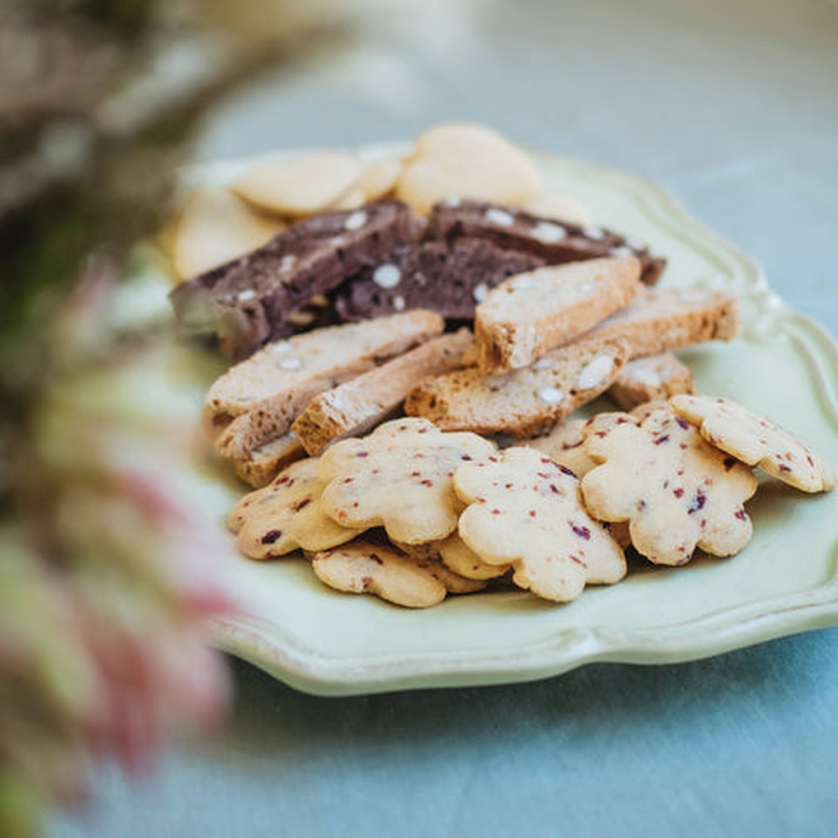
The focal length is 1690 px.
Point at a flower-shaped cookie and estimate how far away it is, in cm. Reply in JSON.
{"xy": [669, 487], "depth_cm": 46.3}
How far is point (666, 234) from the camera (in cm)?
64.2
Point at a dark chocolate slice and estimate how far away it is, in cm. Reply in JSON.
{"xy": [288, 274], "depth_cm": 57.0}
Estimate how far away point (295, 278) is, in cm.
56.9
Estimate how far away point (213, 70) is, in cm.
28.1
